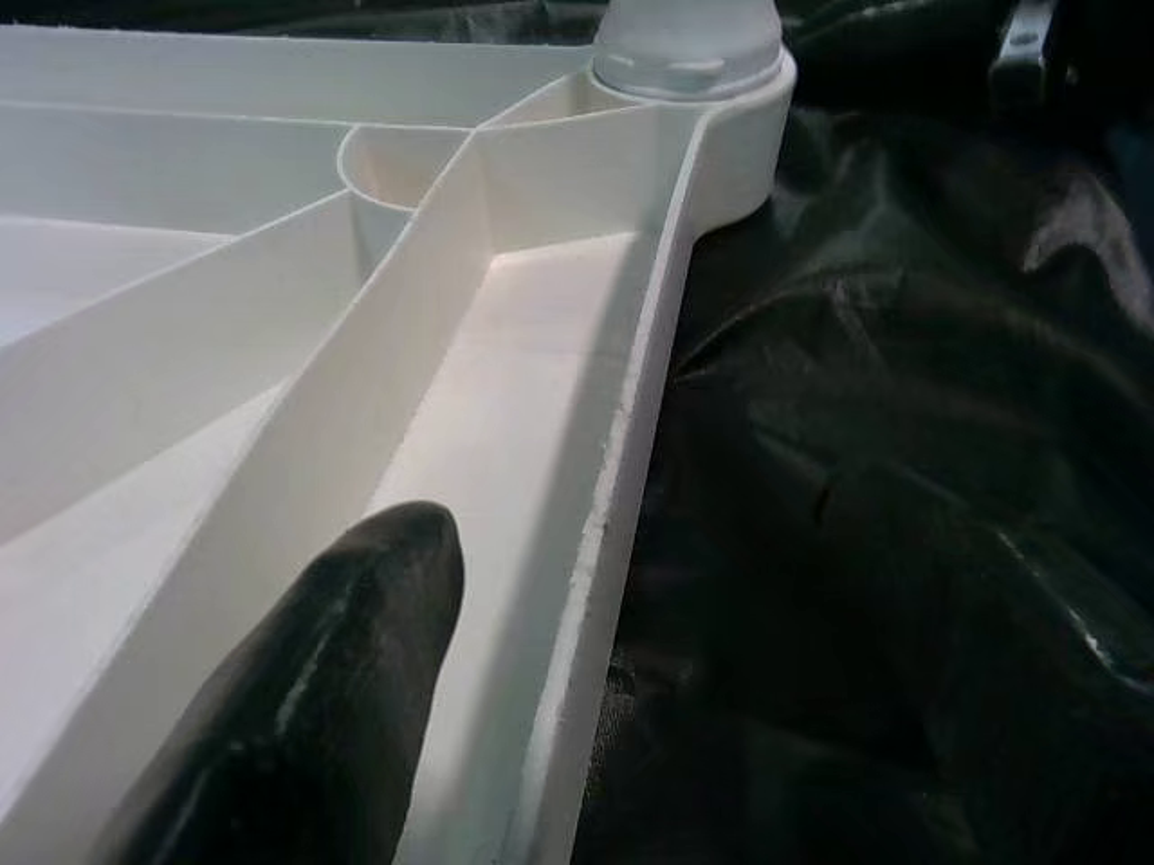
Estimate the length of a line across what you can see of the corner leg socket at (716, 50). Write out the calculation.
Real size ≈ 6.2 cm
Endpoints: (594, 50), (787, 50)
Size in the image = 787 - 594 = 193 px
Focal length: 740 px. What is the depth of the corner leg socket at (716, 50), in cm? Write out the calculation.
Distance = focal length × real size / size in the image = 740 × 6.2 / 193 = 23.8 cm
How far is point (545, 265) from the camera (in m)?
0.232
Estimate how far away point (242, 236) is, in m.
0.190
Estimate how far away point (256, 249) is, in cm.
19.3
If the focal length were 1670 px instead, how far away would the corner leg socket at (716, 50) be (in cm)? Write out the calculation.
Distance = focal length × real size / size in the image = 1670 × 6.2 / 193 = 53.6 cm
